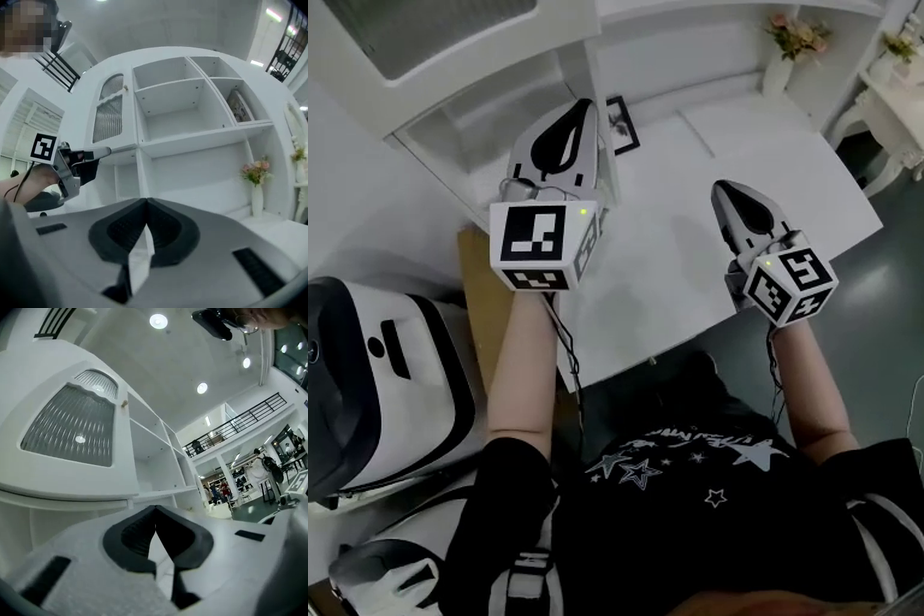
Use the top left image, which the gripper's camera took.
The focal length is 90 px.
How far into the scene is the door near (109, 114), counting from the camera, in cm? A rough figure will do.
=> approx. 40 centimetres
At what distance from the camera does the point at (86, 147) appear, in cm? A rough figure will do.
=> approx. 38 centimetres
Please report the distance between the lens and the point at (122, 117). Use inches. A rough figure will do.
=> approx. 14 inches
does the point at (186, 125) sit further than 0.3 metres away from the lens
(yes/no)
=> yes
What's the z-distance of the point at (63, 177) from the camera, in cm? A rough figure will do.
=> approx. 14 centimetres
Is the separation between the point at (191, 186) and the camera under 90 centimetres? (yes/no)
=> yes
